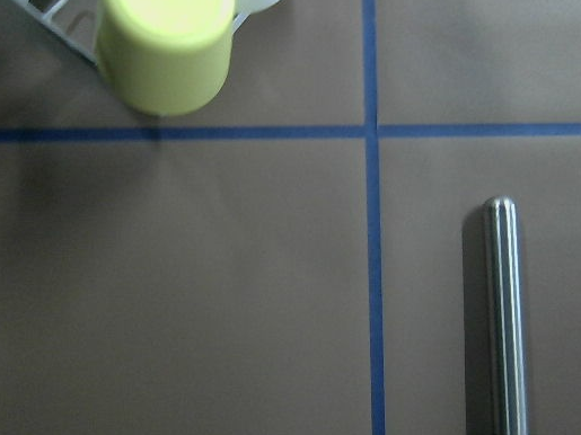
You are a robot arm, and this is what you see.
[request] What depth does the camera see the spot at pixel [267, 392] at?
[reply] around 38.3 cm
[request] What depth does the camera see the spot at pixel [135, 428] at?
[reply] around 38.3 cm
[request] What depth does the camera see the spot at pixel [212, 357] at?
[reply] around 38.4 cm
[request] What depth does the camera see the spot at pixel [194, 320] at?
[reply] around 38.4 cm
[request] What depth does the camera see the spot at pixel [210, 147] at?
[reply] around 38.7 cm
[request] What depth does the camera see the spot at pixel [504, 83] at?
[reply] around 38.7 cm
